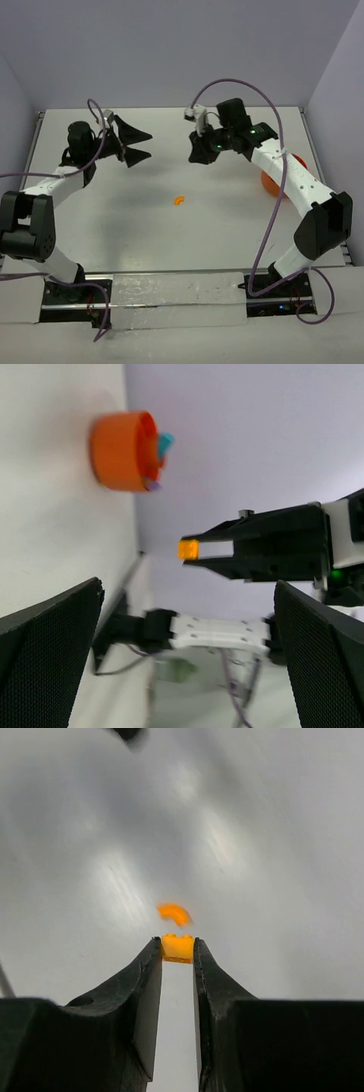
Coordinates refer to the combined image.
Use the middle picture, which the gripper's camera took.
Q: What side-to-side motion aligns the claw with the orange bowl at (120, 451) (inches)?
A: That's 5.2in left.
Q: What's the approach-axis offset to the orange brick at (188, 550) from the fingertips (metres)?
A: That'd be 0.080m.
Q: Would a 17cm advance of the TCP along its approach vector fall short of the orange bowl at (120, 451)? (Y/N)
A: Y
